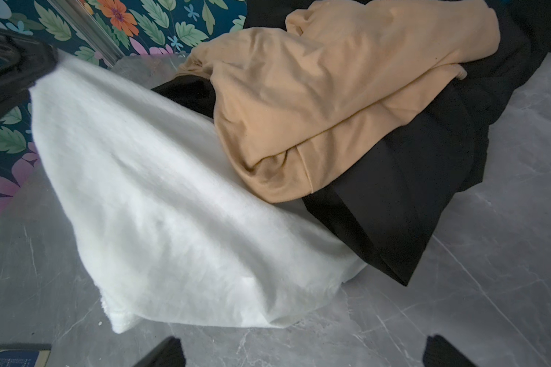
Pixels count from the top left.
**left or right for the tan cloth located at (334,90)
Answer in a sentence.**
It's right for the tan cloth located at (334,90).

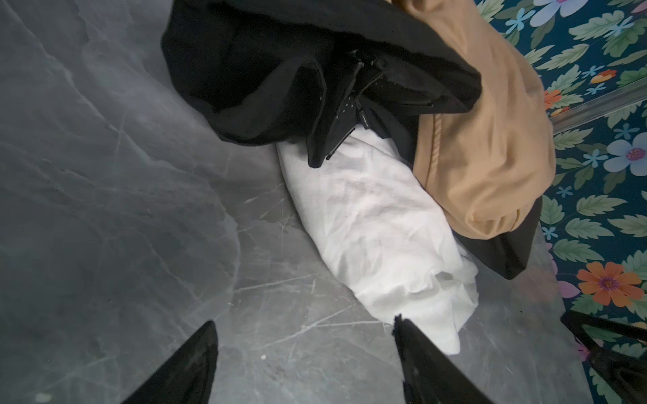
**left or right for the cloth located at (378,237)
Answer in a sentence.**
It's right for the cloth located at (378,237).

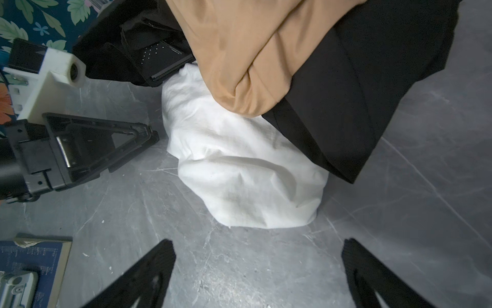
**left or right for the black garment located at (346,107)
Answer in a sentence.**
It's right for the black garment located at (346,107).

